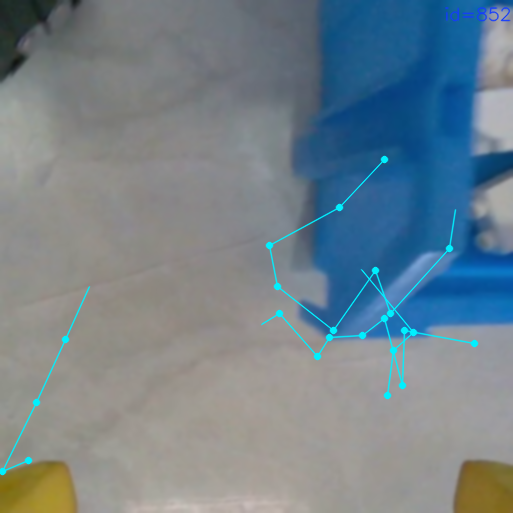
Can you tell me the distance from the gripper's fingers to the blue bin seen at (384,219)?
About 8.1 cm.
